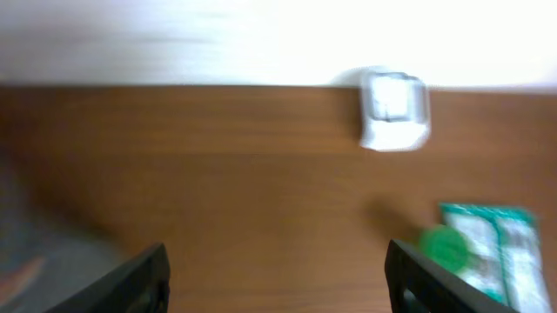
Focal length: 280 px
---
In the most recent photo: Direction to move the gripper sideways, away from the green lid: left.
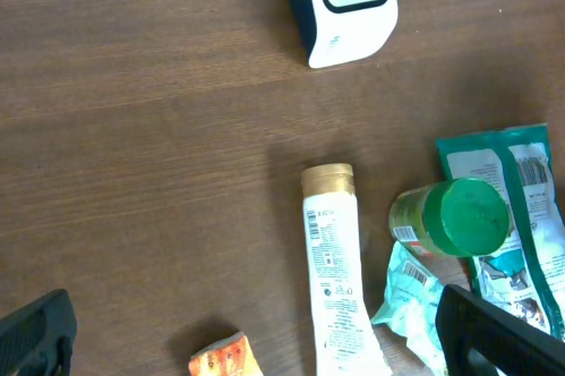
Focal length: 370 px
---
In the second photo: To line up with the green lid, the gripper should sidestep right.
